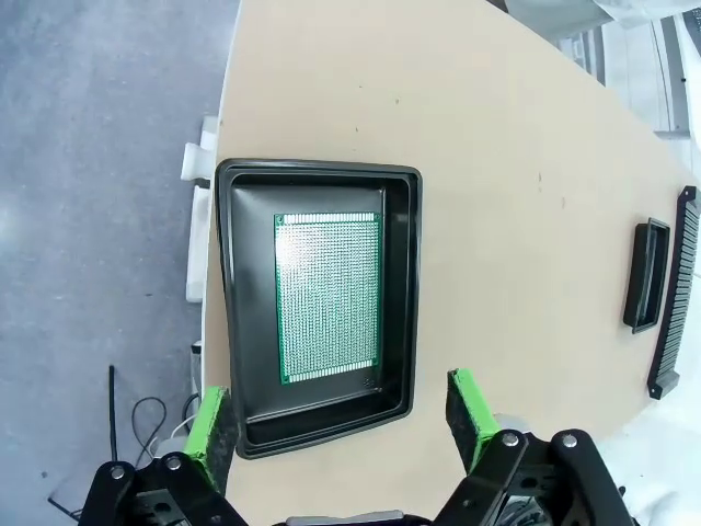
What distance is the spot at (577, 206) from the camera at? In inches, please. 16.5
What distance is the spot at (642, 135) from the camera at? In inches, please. 20.1
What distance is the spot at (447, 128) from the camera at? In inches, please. 12.2
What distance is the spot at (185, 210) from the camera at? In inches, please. 40.7
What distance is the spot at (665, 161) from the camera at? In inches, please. 22.9
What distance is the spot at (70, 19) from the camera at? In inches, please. 30.4
